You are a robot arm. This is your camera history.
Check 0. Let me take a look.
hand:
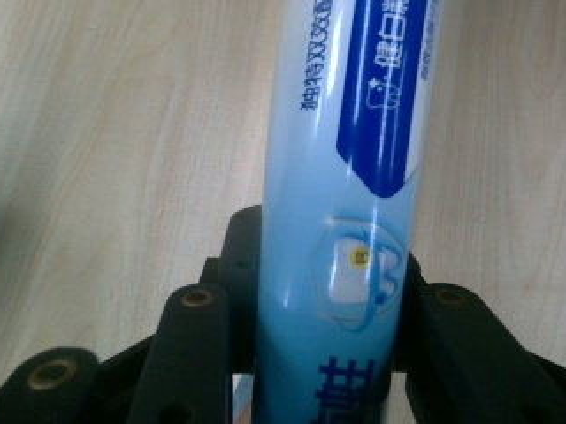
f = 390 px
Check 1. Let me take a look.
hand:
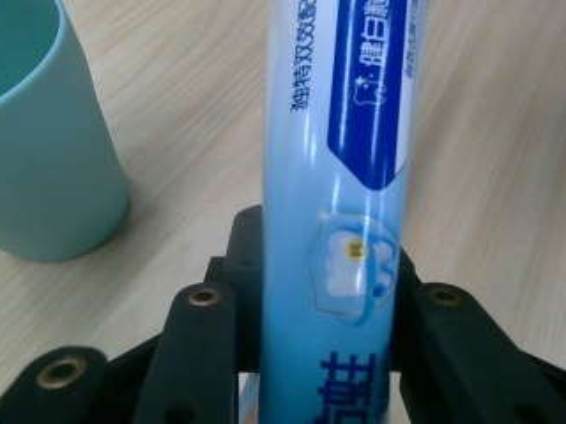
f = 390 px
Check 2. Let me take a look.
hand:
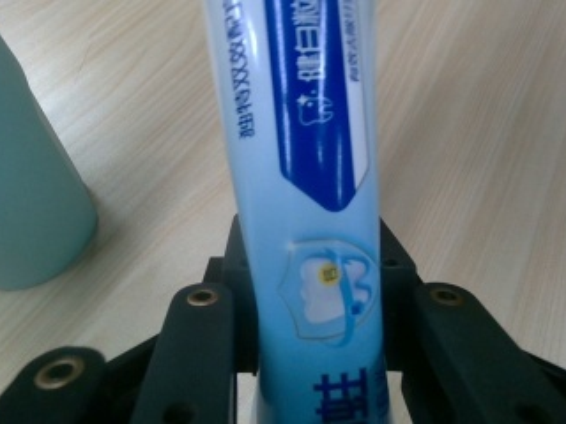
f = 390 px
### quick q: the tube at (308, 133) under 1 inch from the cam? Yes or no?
No.

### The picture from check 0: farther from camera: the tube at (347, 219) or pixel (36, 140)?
Pixel (36, 140).

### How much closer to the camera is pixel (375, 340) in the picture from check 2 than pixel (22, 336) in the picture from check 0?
3.4 inches.

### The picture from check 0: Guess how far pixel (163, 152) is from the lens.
6.7 inches.

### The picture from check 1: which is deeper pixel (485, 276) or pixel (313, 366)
Pixel (485, 276).

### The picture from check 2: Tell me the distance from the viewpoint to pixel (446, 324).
2.6 inches.

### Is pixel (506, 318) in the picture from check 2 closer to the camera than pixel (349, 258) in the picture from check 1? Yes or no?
No.

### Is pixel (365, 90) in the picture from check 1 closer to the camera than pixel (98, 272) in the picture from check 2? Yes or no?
Yes.

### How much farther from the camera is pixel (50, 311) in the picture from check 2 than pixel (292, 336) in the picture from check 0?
4.4 inches.

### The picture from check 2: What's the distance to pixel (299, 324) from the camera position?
2.7 inches.

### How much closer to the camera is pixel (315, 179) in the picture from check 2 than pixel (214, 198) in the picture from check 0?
4.0 inches.

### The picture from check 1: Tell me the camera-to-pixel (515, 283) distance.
7.7 inches.

